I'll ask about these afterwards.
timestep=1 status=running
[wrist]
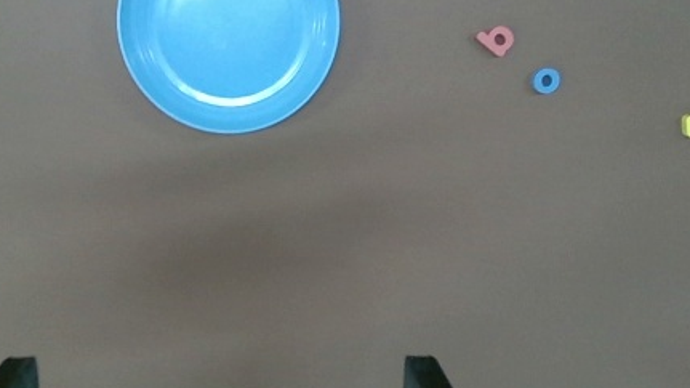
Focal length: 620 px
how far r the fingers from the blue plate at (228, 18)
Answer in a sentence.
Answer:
From the fingertips, the distance to the blue plate at (228, 18) comes to 17.3 in.
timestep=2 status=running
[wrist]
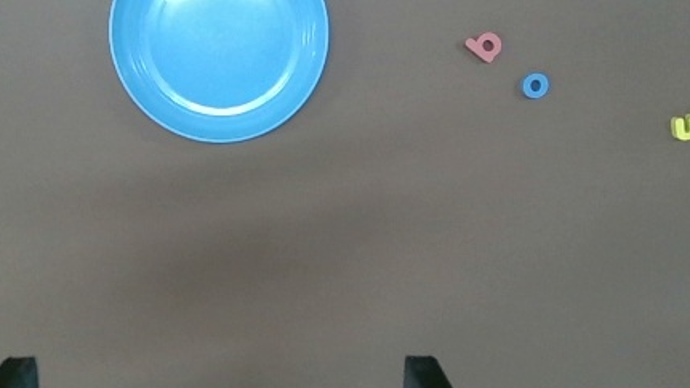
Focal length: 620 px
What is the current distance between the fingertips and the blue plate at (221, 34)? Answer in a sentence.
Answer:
From the fingertips, the distance to the blue plate at (221, 34) comes to 17.5 in.
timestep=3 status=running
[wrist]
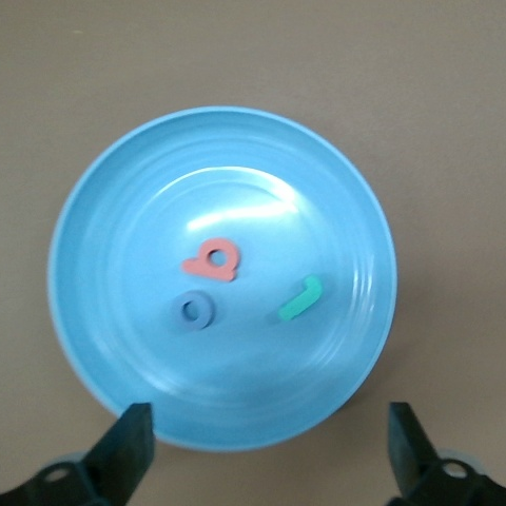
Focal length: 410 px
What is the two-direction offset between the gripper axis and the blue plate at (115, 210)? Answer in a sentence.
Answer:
Aligning the claw with the blue plate at (115, 210) in the gripper's own frame takes 3.9 in to the left and 3.3 in up.
